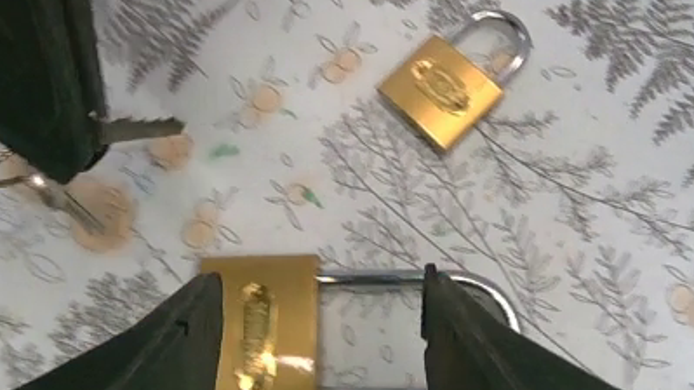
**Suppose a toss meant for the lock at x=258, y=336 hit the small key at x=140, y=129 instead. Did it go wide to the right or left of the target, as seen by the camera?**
left

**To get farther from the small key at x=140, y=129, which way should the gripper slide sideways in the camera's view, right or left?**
right

